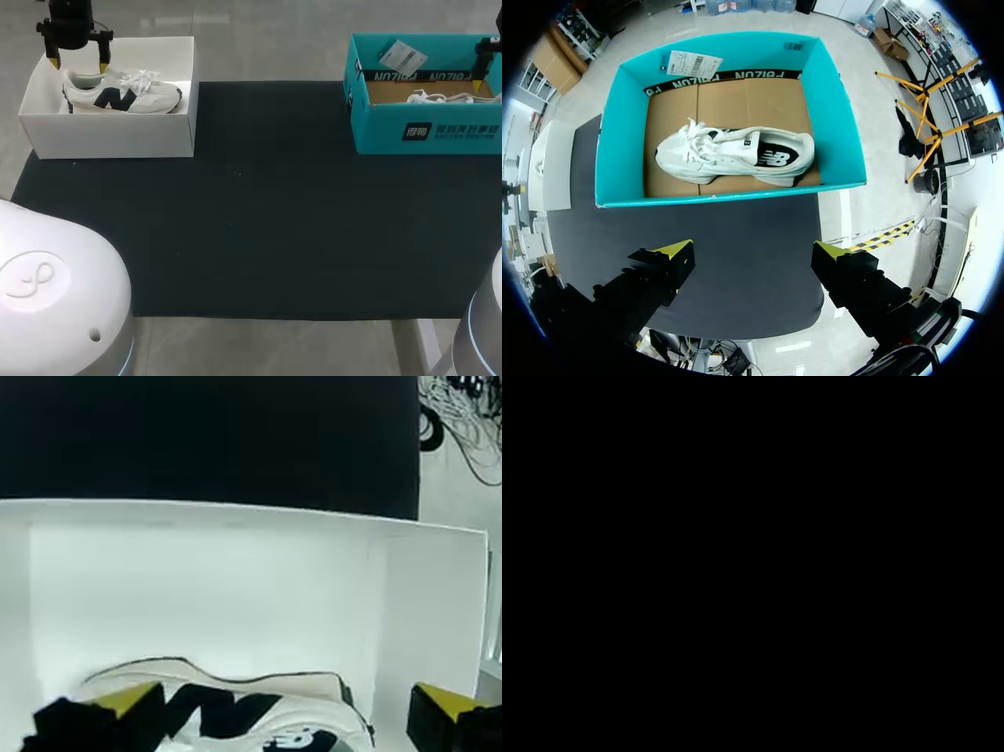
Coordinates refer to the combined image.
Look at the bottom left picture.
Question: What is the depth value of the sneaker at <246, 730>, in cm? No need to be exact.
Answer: ~24 cm

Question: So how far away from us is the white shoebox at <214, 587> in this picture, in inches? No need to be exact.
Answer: ~12 in

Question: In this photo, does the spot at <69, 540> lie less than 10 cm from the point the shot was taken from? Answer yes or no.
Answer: no

